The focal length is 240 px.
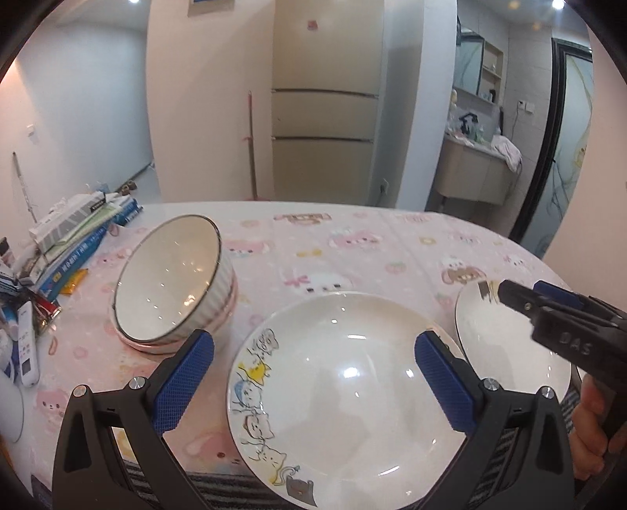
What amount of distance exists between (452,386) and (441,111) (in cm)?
152.6

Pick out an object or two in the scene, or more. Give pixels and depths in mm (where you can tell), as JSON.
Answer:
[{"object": "pink cartoon tablecloth", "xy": [353, 251], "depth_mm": 345}, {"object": "fridge", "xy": [325, 98], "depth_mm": 942}, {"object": "white remote", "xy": [26, 345]}]

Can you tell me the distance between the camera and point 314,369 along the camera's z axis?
20.1cm

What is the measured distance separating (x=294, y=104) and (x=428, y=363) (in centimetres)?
116.7

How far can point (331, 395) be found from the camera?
0.597 feet

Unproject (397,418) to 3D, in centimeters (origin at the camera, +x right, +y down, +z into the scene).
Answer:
(7.3, 13.2, 16.4)

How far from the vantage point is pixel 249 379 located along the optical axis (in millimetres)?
171

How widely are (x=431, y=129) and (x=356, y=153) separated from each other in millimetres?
524

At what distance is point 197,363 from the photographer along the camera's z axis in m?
0.087

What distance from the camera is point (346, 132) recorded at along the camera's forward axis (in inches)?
41.75

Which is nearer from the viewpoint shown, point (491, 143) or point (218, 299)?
point (218, 299)

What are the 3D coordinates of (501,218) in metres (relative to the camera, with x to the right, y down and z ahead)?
(1.729, -0.393, 1.669)

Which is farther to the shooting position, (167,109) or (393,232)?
(167,109)

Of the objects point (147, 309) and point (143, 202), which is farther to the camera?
point (143, 202)

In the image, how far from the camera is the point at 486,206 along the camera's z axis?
1851mm

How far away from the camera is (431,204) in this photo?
75.25 inches

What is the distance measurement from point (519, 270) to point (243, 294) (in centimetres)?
48.3

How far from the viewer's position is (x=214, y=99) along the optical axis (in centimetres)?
120.9
